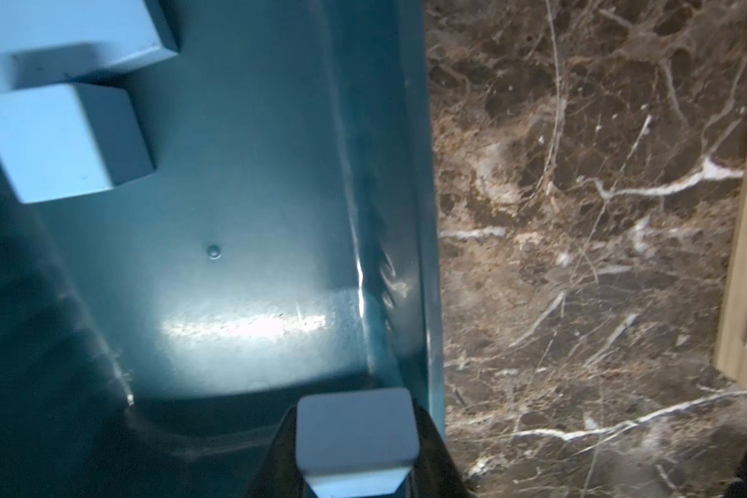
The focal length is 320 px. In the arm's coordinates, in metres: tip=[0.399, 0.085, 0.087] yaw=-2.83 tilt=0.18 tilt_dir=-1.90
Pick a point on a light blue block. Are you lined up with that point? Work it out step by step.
Light blue block: pixel (355, 428)
Spot straight below the gripper: (355, 422)
Offset right in the image ≈ -0.002 m
Offset up in the image ≈ 0.014 m
Image right, in the arm's axes = (cos(yaw), sin(yaw)) = (cos(-2.83), sin(-2.83)) = (-0.952, -0.307)
Image up, in the arm's axes = (-sin(yaw), cos(yaw)) = (0.307, -0.952)
Move = offset right * image right + offset up * image up = -0.002 * (-0.952, -0.307) + 0.014 * (0.307, -0.952) = (0.006, -0.013) m
Target = tip + move = (0.399, 0.085) + (0.006, -0.013) = (0.405, 0.072) m
Length of the move = sqrt(0.006^2 + (-0.013)^2) = 0.014 m
Lined up (within 0.02 m)? 0.014 < 0.02, so yes
